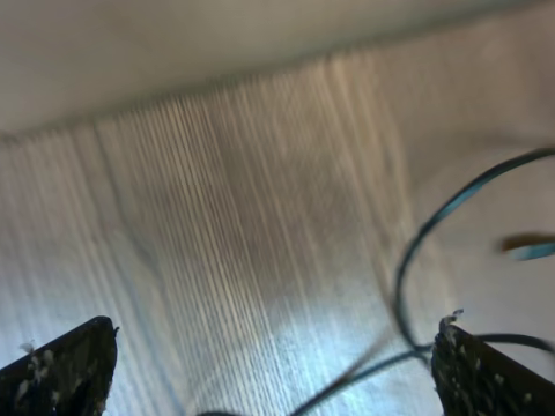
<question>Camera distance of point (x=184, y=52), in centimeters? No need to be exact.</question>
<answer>About 20 cm.</answer>
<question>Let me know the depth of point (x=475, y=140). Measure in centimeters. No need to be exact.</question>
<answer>About 24 cm.</answer>
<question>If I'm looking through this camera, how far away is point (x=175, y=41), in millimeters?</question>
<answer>About 187 mm.</answer>
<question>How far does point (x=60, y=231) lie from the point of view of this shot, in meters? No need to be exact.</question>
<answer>About 0.22 m.</answer>
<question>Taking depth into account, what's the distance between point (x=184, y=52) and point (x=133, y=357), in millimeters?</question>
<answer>About 172 mm.</answer>
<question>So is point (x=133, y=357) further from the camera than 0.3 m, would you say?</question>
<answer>No.</answer>
